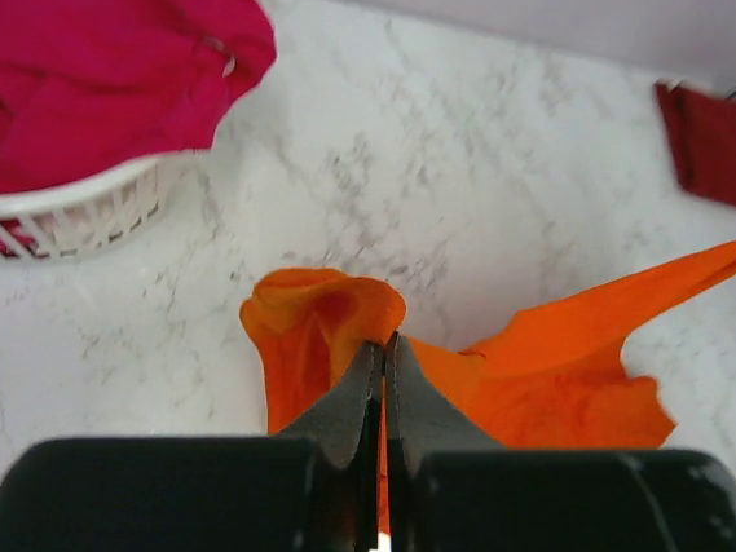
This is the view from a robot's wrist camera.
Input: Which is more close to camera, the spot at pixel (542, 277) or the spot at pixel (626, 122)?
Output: spot at pixel (542, 277)
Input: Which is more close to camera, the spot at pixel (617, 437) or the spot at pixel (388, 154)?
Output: spot at pixel (617, 437)
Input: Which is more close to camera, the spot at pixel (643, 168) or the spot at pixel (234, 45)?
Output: spot at pixel (234, 45)
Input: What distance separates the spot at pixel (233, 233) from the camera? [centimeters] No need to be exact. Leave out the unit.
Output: 55
